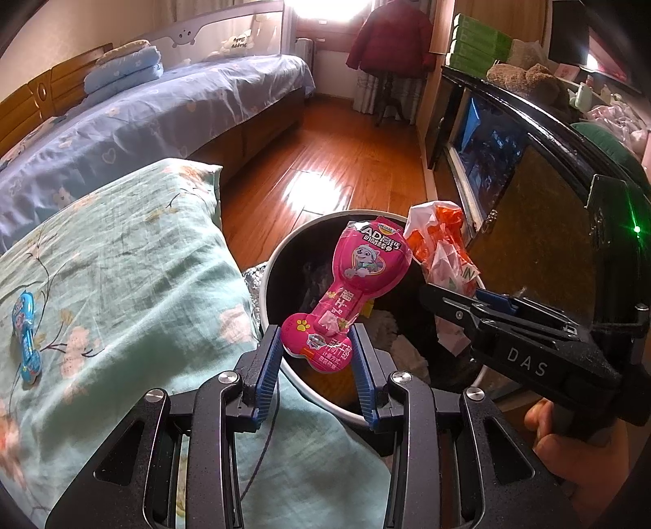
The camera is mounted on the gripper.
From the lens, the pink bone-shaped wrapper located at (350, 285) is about 0.13 m away.
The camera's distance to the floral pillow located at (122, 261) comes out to 0.17 m.
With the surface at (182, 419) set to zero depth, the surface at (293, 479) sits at 0.03 m.
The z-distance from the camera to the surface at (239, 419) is 0.06 m.
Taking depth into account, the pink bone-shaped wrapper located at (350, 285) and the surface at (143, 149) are 0.63 m apart.
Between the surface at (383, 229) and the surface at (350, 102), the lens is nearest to the surface at (383, 229).
